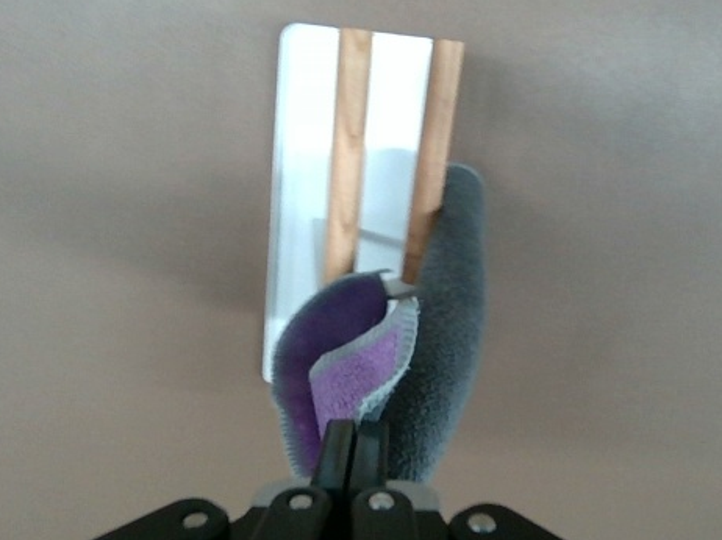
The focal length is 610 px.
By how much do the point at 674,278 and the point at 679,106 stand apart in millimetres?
125

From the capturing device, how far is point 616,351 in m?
0.452

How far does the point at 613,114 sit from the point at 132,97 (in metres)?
0.303

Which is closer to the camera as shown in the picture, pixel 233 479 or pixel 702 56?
pixel 702 56

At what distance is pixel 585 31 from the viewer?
1.197 feet

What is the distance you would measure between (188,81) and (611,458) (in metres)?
0.426

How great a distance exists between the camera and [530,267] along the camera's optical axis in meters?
0.421

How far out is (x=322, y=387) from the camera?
0.531ft

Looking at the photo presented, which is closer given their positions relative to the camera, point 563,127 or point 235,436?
point 563,127

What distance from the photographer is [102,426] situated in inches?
17.50

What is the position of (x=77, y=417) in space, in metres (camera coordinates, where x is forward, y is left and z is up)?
(0.440, 0.200, -0.104)

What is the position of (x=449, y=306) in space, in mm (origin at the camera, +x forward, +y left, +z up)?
(207, -30, -12)

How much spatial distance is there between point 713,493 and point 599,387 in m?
0.165

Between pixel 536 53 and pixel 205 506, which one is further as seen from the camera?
pixel 536 53

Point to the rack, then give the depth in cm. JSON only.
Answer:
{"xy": [305, 167], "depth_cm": 38.0}

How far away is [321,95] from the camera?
0.365 meters

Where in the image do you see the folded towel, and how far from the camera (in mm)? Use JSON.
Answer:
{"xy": [428, 355], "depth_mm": 183}

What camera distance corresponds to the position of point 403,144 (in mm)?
379

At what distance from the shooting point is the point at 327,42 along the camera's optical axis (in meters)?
0.354
